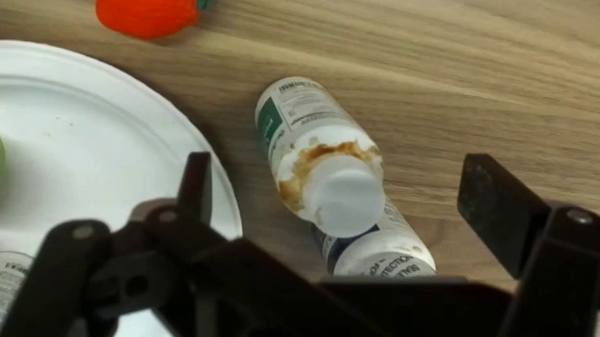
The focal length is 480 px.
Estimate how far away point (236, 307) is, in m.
0.084
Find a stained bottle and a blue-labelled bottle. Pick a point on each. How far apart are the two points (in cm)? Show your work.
Stained bottle: at (321, 151), depth ≈ 17.6 cm
Blue-labelled bottle: at (383, 245), depth ≈ 20.7 cm
Offset across the image ≈ 5.4 cm
Depth offset = 20.7 − 17.6 = 3.1 cm
Straight-line distance = √(offset across the image² + depth offset²) = √(5.4² + 3.1²) = 6.2 cm
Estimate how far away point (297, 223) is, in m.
0.274
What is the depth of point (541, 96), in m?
0.264
